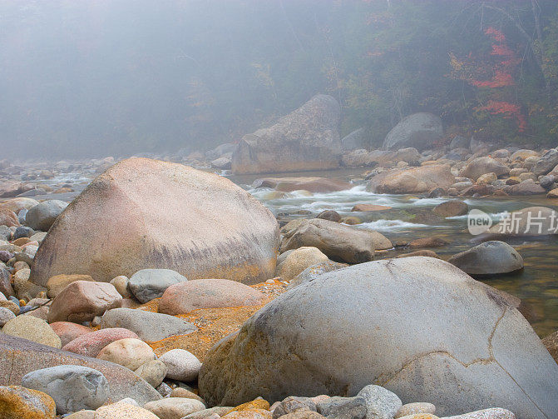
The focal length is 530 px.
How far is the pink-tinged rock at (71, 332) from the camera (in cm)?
417.2
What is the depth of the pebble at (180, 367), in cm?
357.6
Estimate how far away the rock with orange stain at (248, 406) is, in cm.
278.9
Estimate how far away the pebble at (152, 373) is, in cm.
338.3
